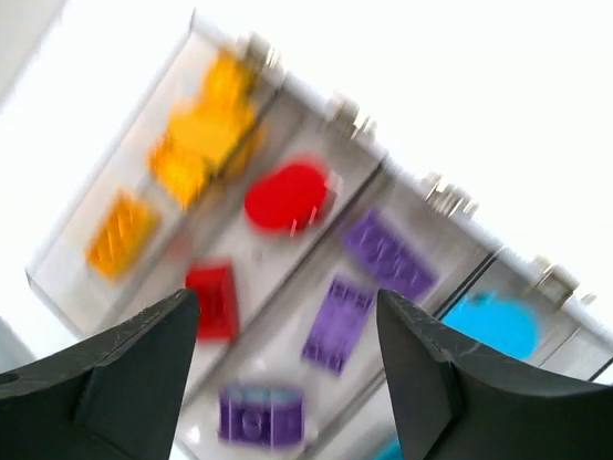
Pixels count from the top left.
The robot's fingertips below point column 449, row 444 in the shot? Nope.
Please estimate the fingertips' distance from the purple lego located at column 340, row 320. 154 mm.
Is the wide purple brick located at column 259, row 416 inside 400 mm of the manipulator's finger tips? Yep.
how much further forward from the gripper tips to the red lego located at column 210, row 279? 105 mm.
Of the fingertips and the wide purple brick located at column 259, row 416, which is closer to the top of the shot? The fingertips.
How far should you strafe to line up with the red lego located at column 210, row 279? Left: 60 mm.
